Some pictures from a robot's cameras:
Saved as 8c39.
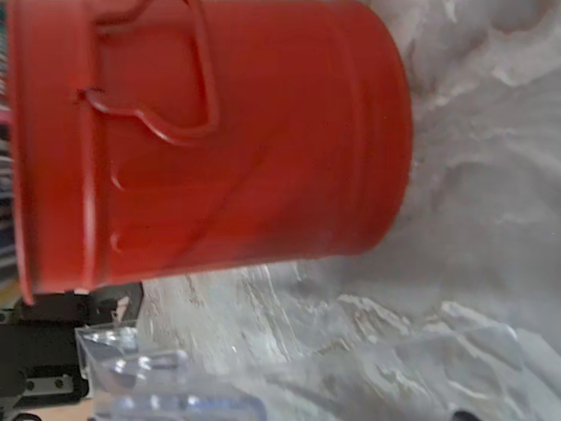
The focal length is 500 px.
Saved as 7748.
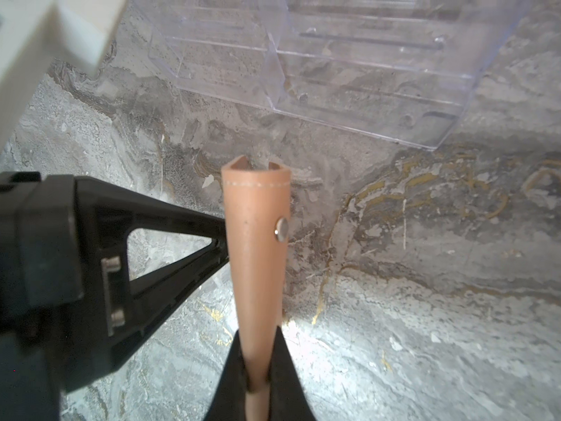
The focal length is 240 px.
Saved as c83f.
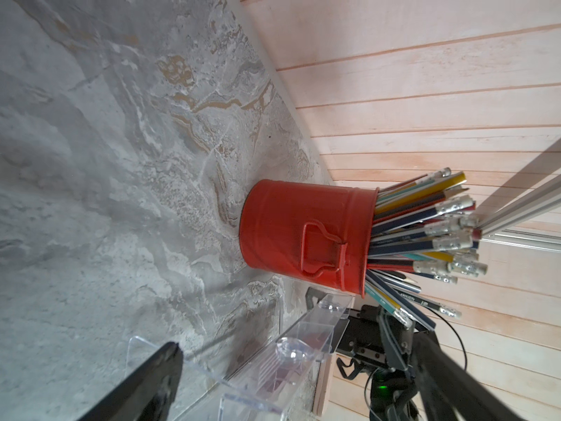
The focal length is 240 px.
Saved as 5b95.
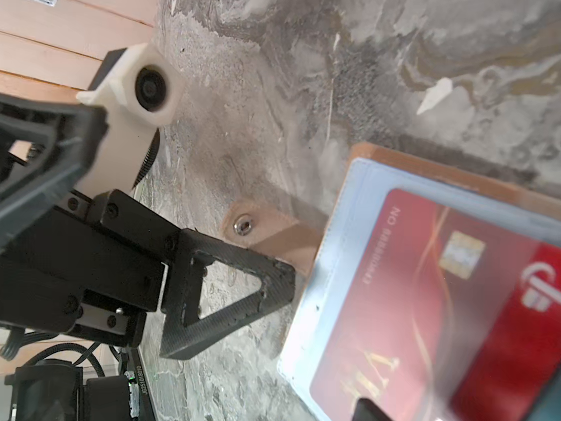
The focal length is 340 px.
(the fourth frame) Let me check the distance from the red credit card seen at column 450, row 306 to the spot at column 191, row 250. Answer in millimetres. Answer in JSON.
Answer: {"result_mm": 116}
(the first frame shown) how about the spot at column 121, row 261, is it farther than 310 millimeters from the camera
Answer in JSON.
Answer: {"result": false}
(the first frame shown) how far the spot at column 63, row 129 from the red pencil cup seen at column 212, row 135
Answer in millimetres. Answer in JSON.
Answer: {"result_mm": 37}
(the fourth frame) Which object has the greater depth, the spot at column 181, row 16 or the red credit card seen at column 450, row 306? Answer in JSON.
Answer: {"result": "spot at column 181, row 16"}
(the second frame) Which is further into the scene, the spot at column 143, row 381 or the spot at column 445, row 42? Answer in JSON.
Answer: {"result": "spot at column 143, row 381"}
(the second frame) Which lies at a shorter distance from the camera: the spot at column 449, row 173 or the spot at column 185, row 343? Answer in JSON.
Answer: {"result": "spot at column 449, row 173"}
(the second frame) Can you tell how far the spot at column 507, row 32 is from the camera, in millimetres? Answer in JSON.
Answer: {"result_mm": 128}
